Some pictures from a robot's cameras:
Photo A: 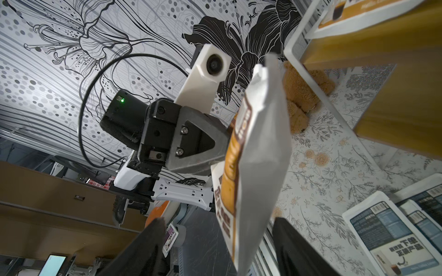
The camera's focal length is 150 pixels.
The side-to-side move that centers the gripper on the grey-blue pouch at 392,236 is thirty centimetres right.
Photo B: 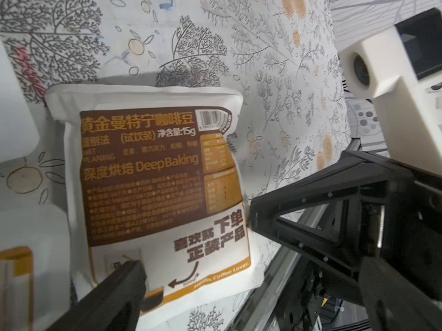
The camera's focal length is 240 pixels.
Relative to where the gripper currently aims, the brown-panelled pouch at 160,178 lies four centimetres left and two centimetres up.
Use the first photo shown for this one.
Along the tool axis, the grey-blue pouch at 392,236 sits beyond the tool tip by eleven centimetres.
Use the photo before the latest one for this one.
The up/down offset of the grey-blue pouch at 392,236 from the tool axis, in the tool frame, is eighteen centimetres down.
